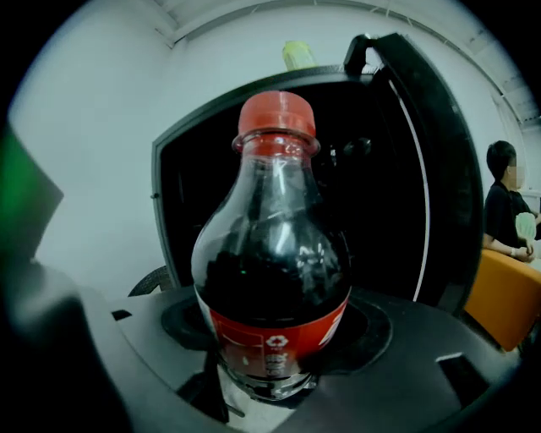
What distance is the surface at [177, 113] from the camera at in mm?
561 mm
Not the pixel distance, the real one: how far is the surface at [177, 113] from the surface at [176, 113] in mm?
14 mm
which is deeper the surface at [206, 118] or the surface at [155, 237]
the surface at [155, 237]
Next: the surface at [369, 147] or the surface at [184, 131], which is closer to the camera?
the surface at [369, 147]
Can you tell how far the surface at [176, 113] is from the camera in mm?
559 mm
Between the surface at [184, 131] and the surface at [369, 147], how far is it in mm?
257 mm
